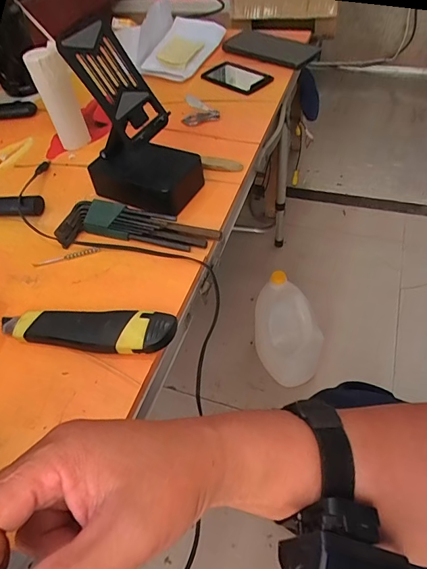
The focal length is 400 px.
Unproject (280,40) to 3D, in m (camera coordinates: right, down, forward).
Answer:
(0.112, -0.409, 0.674)

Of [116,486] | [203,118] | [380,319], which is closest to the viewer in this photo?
[116,486]

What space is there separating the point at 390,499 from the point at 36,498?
0.191m

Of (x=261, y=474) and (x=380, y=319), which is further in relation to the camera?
(x=380, y=319)

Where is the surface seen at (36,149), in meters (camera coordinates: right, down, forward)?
(-0.253, -0.194, 0.577)

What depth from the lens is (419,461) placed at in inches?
9.23

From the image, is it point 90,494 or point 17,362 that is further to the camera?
point 17,362

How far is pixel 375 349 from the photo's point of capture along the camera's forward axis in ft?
2.969

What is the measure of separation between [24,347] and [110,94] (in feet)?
0.829

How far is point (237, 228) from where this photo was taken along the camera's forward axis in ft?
3.786

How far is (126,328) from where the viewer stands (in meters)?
0.335

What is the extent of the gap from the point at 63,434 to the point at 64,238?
0.948 ft

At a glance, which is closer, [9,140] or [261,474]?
[261,474]

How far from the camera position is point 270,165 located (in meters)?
1.036

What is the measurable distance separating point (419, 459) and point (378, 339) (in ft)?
2.403

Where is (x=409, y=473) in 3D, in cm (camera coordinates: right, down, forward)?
(11.3, 10.9, 23.3)

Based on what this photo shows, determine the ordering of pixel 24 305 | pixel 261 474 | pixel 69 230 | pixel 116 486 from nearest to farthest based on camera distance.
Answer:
pixel 116 486
pixel 261 474
pixel 24 305
pixel 69 230

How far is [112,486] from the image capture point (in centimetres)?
18.2

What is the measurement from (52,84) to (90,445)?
18.47 inches

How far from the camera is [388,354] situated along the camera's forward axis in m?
0.901

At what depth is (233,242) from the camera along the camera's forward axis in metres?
1.193

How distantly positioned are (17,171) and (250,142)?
316mm

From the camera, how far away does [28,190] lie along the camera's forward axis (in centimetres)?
51.2
